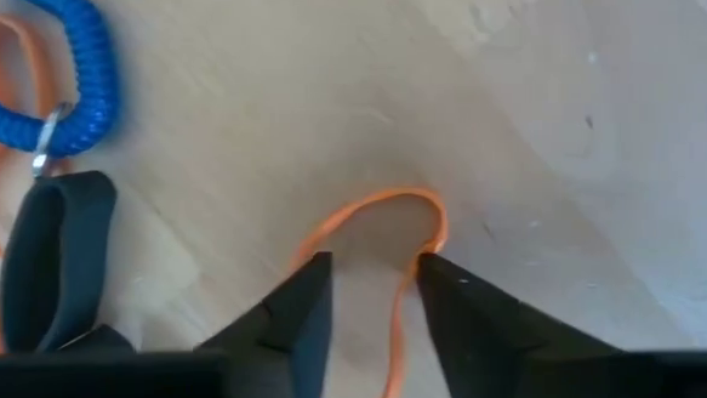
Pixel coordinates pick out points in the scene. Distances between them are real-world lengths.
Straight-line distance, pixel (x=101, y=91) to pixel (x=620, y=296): 14 cm.
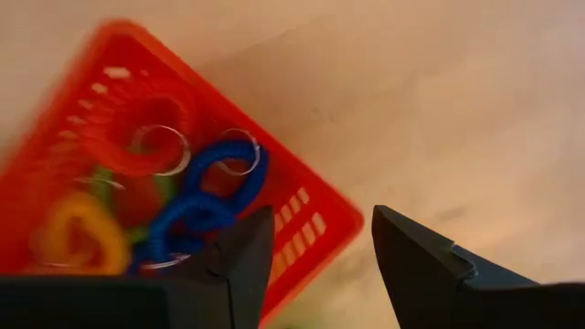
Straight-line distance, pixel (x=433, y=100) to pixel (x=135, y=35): 16 cm.
